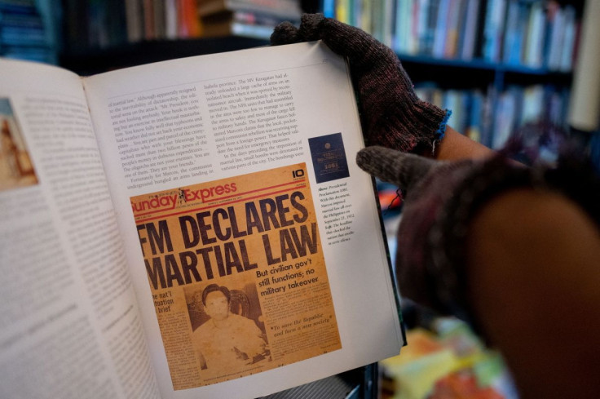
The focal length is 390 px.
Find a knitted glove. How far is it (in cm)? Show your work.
Location: (375, 86)
Endpoints: (305, 14), (434, 144)
Span in the image = √((434 - 305)² + (144 - 14)²) = 183 px
Physical span ≈ 14.5 cm
Distance from the camera = focal length × physical span / span in the image = 390 × 14.5 / 183 = 30.9 cm
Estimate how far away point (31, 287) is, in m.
0.222
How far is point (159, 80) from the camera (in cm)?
28.3
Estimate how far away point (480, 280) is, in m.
0.190
